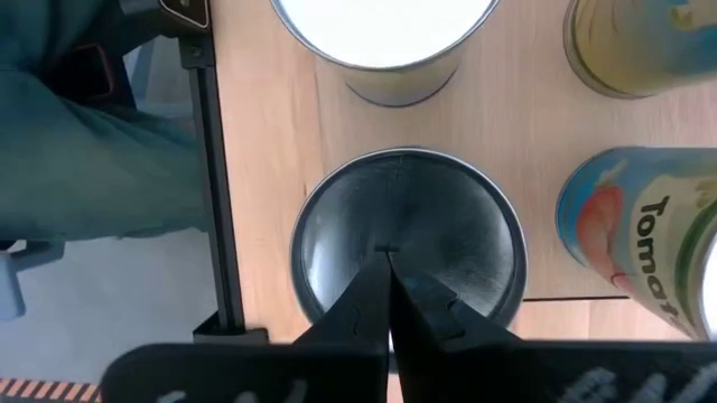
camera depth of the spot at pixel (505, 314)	4.0 inches
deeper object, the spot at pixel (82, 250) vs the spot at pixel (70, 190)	the spot at pixel (82, 250)
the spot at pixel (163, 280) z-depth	45.5 inches
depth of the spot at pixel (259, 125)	9.7 inches
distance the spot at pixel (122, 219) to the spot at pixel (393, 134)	17.8 inches
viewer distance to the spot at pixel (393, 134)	7.9 inches
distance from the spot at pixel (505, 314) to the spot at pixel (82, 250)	57.7 inches
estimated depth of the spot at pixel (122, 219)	19.4 inches
